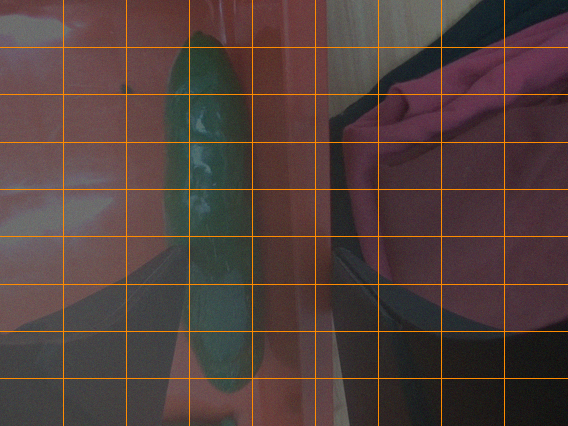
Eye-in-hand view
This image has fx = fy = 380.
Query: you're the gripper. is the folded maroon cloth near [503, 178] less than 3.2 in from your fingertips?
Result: no
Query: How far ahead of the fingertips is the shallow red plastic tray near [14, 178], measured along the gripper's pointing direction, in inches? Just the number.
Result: 1.6
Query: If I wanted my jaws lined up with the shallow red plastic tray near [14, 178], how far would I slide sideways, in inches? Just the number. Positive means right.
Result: -4.3
